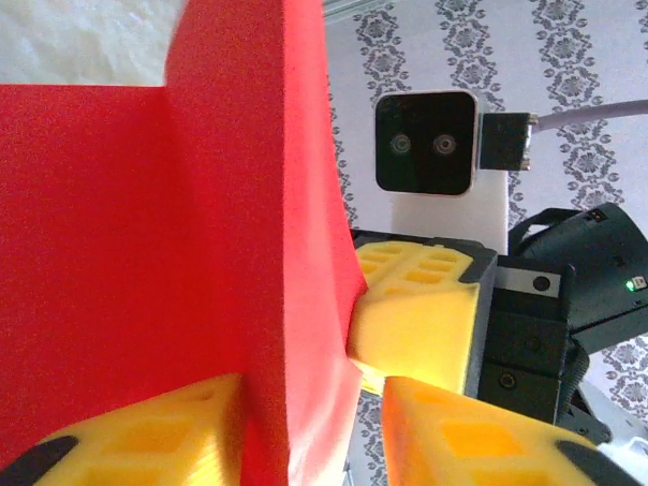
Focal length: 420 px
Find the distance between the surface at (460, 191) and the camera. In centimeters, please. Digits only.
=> 17.5
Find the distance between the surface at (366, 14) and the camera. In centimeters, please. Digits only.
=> 72.0
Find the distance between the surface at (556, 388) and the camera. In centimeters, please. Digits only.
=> 15.3
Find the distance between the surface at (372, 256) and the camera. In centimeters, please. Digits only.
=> 14.4
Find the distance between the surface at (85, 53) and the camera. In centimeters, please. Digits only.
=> 31.1
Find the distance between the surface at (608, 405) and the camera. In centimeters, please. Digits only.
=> 28.7
